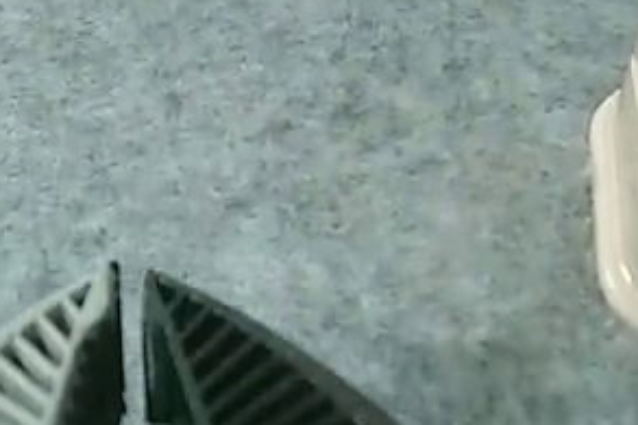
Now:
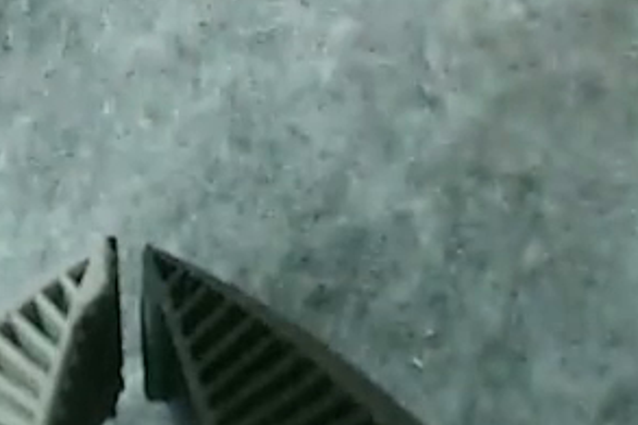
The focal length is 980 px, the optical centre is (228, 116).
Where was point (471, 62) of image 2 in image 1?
out of view
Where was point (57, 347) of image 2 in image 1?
on the gripper
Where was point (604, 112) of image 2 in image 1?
out of view
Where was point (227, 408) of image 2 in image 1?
on the gripper
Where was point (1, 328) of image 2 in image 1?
on the gripper
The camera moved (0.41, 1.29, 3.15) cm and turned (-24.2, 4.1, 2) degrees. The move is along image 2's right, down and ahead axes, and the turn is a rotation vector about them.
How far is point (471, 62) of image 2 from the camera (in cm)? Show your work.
Same point in image 1: out of view, so can't triangulate
Estimated depth ≈ 15.7 cm
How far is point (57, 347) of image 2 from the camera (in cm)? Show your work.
Same point in image 1: it moves with the camera, so can't triangulate
Estimated depth ≈ 10.7 cm
